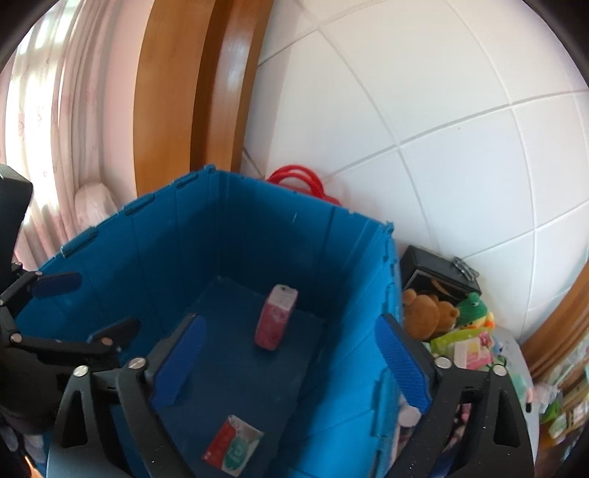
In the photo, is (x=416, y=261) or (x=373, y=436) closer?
(x=373, y=436)

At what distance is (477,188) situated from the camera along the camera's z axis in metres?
0.469

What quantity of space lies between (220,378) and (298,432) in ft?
0.643

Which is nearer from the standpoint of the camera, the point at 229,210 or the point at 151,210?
the point at 151,210

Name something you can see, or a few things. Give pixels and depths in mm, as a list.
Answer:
- black box [434, 268]: 541 mm

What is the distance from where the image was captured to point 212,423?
0.983 ft

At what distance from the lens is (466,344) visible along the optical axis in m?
0.372

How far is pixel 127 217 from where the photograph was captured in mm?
265

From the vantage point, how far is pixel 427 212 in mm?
565

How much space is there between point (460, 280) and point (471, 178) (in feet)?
0.969

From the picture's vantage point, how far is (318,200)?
16.43 inches

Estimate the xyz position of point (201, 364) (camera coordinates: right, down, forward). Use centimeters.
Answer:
(-18.2, 23.3, 38.9)

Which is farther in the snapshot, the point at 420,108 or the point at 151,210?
the point at 420,108

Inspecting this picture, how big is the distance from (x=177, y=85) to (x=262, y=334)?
0.662 metres

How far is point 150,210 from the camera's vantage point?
307 millimetres

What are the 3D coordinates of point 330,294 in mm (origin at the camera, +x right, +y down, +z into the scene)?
(88, 104, 510)

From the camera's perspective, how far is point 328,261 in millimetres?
471

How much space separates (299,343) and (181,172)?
56.9cm
